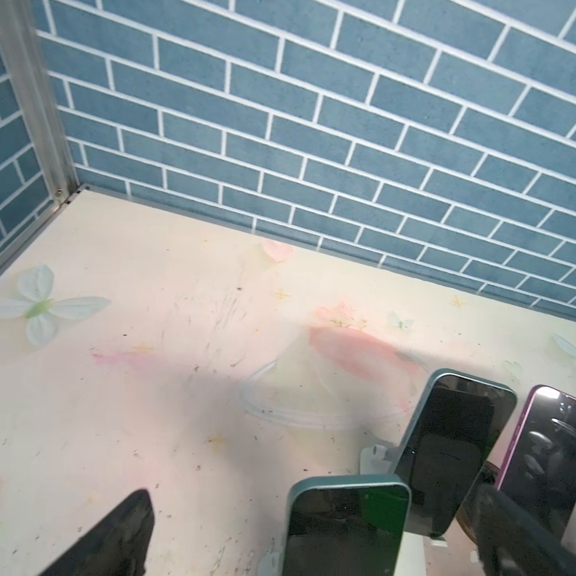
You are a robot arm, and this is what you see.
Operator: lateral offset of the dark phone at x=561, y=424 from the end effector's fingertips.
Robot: 0.232 m right
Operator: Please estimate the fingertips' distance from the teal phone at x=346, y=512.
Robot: approx. 0.096 m
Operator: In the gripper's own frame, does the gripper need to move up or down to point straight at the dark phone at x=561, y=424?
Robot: down
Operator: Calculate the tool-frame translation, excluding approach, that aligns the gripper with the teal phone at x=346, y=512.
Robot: 0.018 m right, then 0.082 m down
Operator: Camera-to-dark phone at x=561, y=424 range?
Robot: approx. 0.300 m
